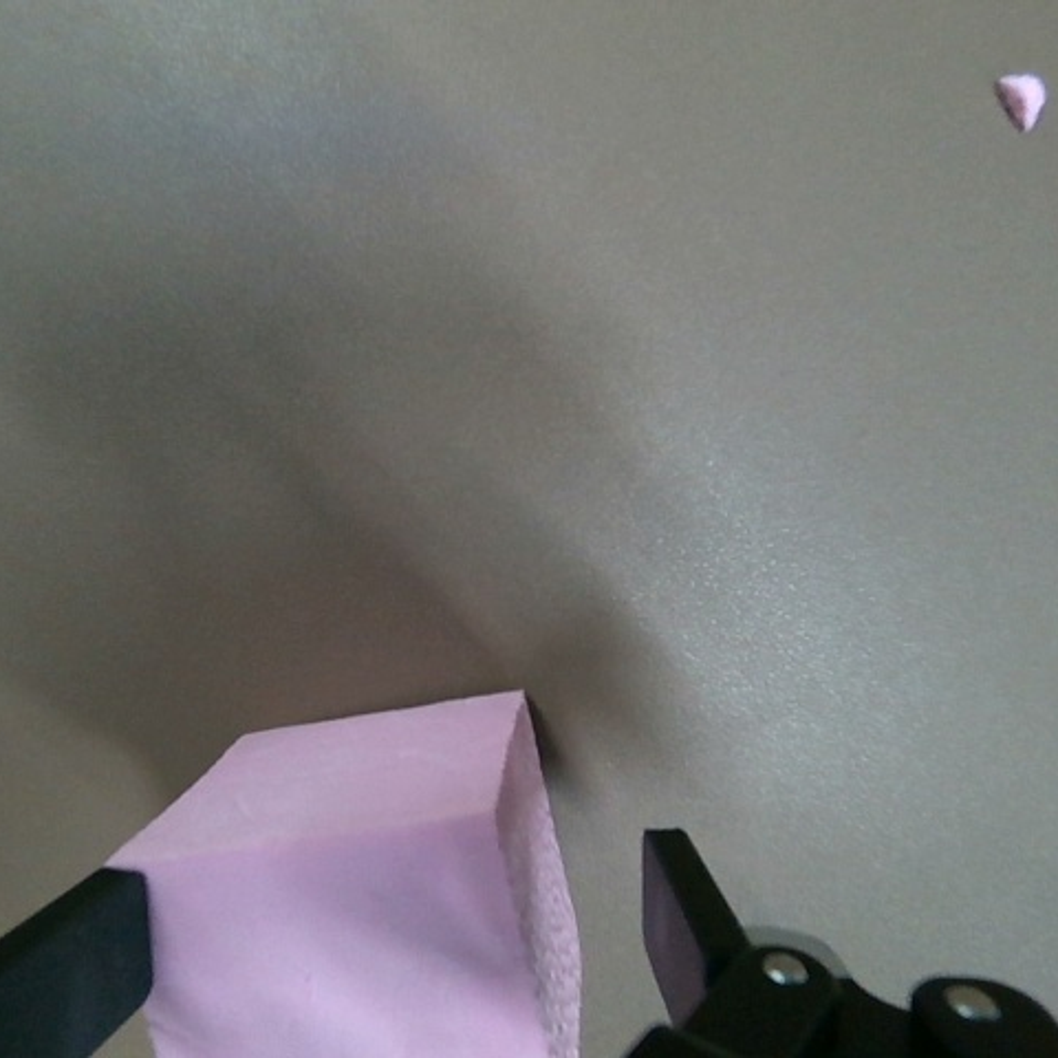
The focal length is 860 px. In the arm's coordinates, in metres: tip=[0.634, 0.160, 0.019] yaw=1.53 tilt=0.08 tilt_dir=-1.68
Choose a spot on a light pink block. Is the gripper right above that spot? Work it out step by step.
Light pink block: pixel (360, 887)
Where the gripper would land: (394, 843)
Gap right in the picture ≈ 0.001 m
Gap up in the picture ≈ 0.012 m, ignoring height (the point only appears below the landing spot because of the viewpoint)
Picture right, in the arm's axes = (cos(yaw), sin(yaw)) = (cos(1.53), sin(1.53)) = (0.041, 0.999)
Picture up, in the arm's axes = (-sin(yaw), cos(yaw)) = (-0.999, 0.041)
Move = gap right × picture right + gap up × picture up = 0.001 × (0.041, 0.999) + 0.012 × (-0.999, 0.041) = (-0.012, 0.001) m
Goal = tip + move = (0.634, 0.160) + (-0.012, 0.001) = (0.622, 0.161) m
Length of the move = √((-0.012)² + 0.001²) = 0.012 m
Lined up (within 0.02 m)? 0.012 < 0.02, so yes
